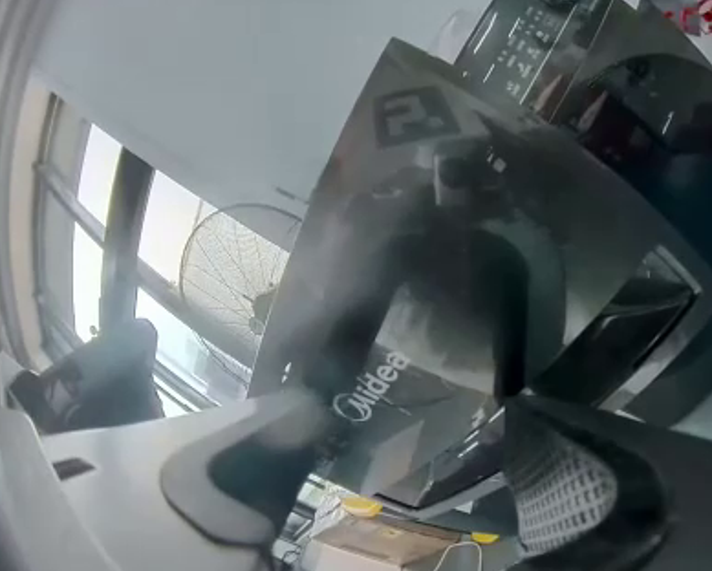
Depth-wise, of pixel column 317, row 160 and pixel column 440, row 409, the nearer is pixel column 440, row 409.
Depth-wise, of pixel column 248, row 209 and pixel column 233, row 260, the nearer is pixel column 248, row 209.
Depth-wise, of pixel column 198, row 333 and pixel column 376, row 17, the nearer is pixel column 376, row 17.
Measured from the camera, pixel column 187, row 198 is 1.70 m away.
